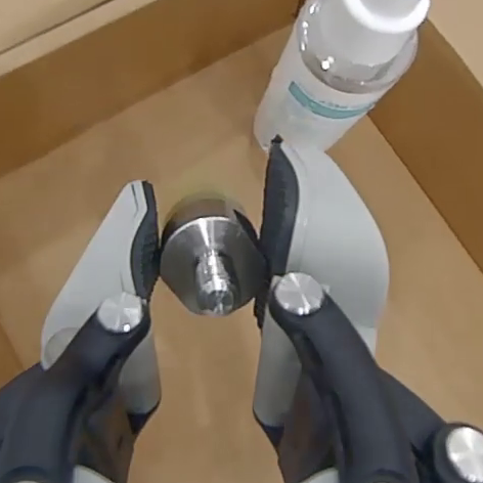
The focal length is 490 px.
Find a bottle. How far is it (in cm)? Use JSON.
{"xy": [351, 44], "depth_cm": 14.3}
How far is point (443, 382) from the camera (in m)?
0.22
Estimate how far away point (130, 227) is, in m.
0.11
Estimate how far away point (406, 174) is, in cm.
24.7
